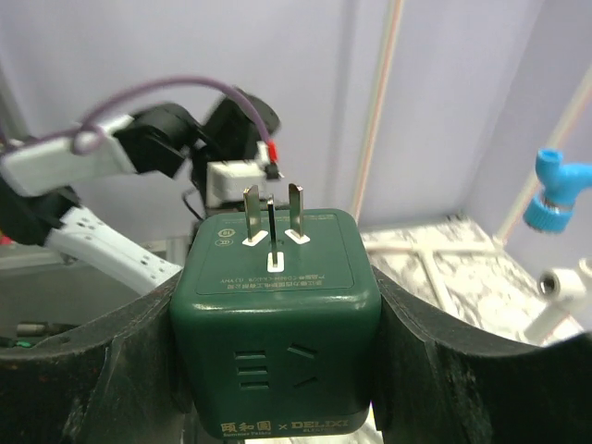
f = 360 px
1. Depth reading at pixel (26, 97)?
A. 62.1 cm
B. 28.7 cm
A
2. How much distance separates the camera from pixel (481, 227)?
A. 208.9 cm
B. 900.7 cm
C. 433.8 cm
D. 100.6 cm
D
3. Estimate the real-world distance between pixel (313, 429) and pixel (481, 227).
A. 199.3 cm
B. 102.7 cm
B
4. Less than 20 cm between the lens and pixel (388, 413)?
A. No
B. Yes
B
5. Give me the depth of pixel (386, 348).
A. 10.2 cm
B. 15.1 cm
A
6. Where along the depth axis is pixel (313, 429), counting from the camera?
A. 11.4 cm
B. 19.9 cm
A
